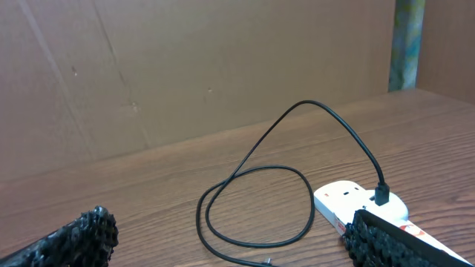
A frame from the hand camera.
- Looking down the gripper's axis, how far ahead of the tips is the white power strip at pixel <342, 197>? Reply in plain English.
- The approach depth from the fingertips to the white power strip at pixel <342, 197> is about 177 millimeters.
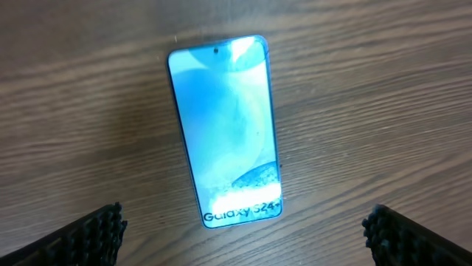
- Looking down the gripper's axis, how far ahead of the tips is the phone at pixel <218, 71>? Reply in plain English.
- The approach depth from the fingertips to the phone at pixel <218, 71> is about 111 millimeters.
